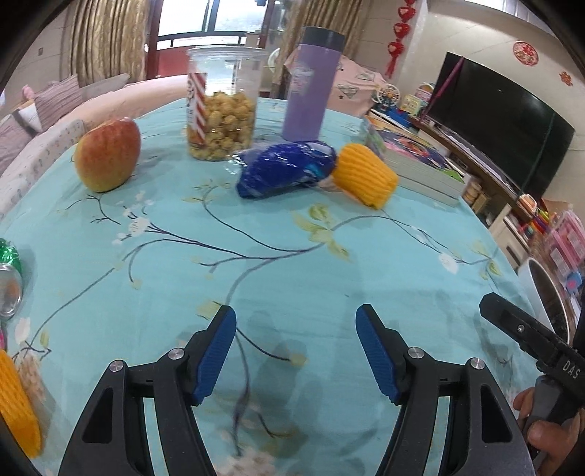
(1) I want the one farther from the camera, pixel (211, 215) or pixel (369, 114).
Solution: It's pixel (369, 114).
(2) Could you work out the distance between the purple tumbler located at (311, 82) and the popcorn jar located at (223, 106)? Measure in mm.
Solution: Somewhere around 125 mm.
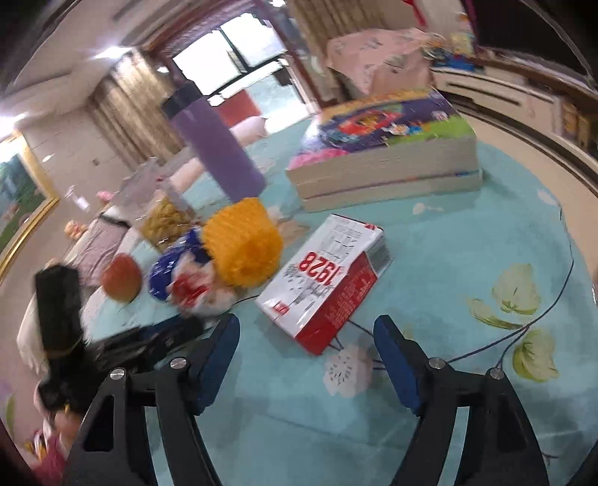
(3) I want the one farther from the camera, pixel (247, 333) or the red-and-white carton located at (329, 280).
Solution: It's pixel (247, 333).
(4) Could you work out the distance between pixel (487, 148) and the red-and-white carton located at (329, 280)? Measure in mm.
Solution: Somewhere around 225 mm.
